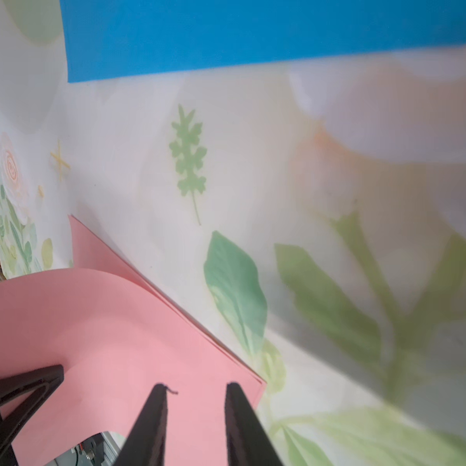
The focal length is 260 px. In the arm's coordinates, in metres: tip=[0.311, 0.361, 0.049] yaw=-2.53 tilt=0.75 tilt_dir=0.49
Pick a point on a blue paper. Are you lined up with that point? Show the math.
Blue paper: pixel (126, 37)
Where the gripper would land if lowered vertically: (249, 340)
Error right in the image ≈ -0.076 m
Error up in the image ≈ 0.120 m
Image right, in the arm's axes = (cos(yaw), sin(yaw)) = (cos(-2.53), sin(-2.53)) = (-0.819, -0.574)
Image up, in the arm's axes = (-sin(yaw), cos(yaw)) = (0.574, -0.819)
Move = error right * image right + error up * image up = -0.076 * (-0.819, -0.574) + 0.120 * (0.574, -0.819) = (0.131, -0.055) m
Goal = tip + move = (0.311, 0.361) + (0.131, -0.055) = (0.442, 0.306) m
Length of the move = sqrt(0.131^2 + (-0.055)^2) = 0.142 m
Lined up (within 0.02 m)? 0.142 >= 0.02, so no
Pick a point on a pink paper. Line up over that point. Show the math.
Pink paper: pixel (87, 319)
Where the gripper would land if lowered vertically: (249, 340)
Error right in the image ≈ -0.129 m
Error up in the image ≈ -0.044 m (measured parallel to the ground, though from here the point appears above the landing spot)
Image right, in the arm's axes = (cos(yaw), sin(yaw)) = (cos(-2.53), sin(-2.53)) = (-0.819, -0.574)
Image up, in the arm's axes = (-sin(yaw), cos(yaw)) = (0.574, -0.819)
Move = error right * image right + error up * image up = -0.129 * (-0.819, -0.574) + (-0.044) * (0.574, -0.819) = (0.080, 0.110) m
Goal = tip + move = (0.311, 0.361) + (0.080, 0.110) = (0.391, 0.471) m
Length of the move = sqrt(0.080^2 + 0.110^2) = 0.136 m
Already lined up (within 0.02 m)? 0.136 >= 0.02, so no
